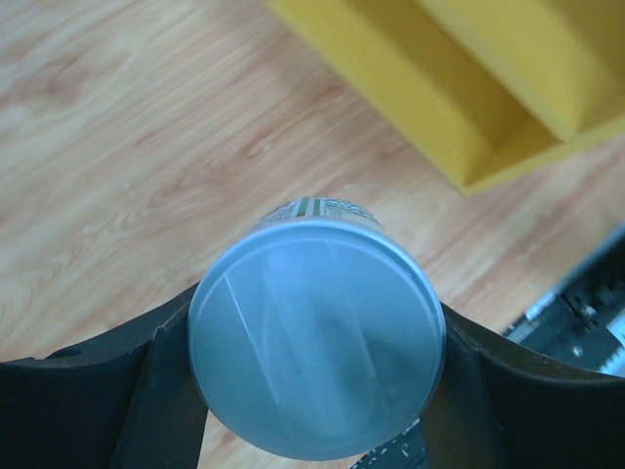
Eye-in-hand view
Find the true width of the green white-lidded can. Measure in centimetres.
~6.5 cm.

